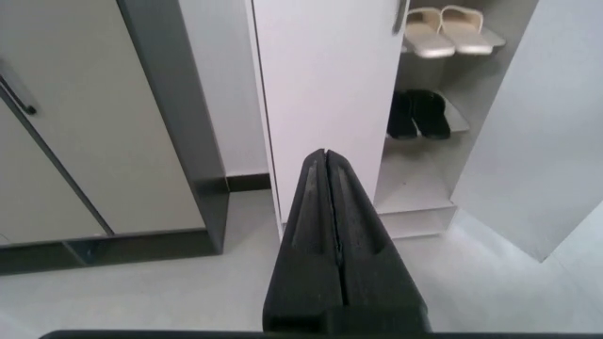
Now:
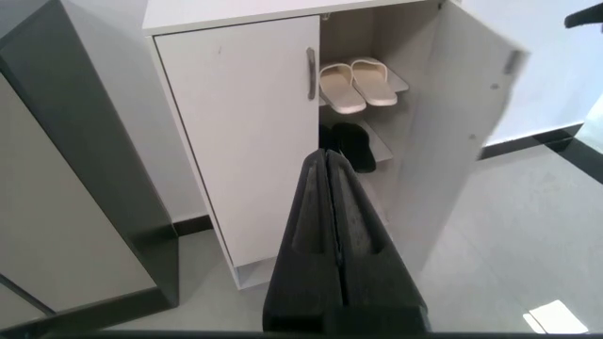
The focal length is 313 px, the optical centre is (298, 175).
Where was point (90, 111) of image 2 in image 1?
[172, 36]
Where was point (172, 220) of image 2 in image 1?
[226, 174]
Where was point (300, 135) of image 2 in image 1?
[376, 76]
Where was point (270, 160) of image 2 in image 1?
[341, 102]
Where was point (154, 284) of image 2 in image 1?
[205, 225]
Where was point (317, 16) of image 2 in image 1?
out of view
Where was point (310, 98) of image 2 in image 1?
[394, 31]
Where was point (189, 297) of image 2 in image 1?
[233, 248]
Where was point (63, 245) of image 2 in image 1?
[130, 162]
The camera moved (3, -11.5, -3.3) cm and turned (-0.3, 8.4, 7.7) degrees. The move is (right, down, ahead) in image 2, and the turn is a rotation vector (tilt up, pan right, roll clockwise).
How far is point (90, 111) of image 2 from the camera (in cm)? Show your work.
In image 1: (172, 36)
Lens distortion: small
Corrected for the turn = (172, 36) rotated by (0.3, -8.4, -7.7) degrees = (95, 46)
Disparity in y = 46 − 111 = -65 px
Pixels from centre = 46 − 175 = -129 px
Depth = (focal length × move down − pixels from centre × move ahead) ÷ disparity = (313 × (-11.5) − (-129) × (-3.3)) ÷ (-65) = (-3599.5 − 425.7) ÷ (-65) = -4025.2 ÷ (-65) = 61.9 cm
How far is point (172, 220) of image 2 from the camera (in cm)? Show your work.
In image 1: (226, 174)
Lens distortion: small
Corrected for the turn = (226, 174) rotated by (0.3, -8.4, -7.7) degrees = (176, 186)
Disparity in y = 186 − 220 = -34 px
Pixels from centre = 186 − 175 = 11 px
Depth = (focal length × move down − pixels from centre × move ahead) ÷ disparity = (313 × (-11.5) − 11 × (-3.3)) ÷ (-34) = (-3599.5 − (-36.3)) ÷ (-34) = -3563.2 ÷ (-34) = 104.8 cm
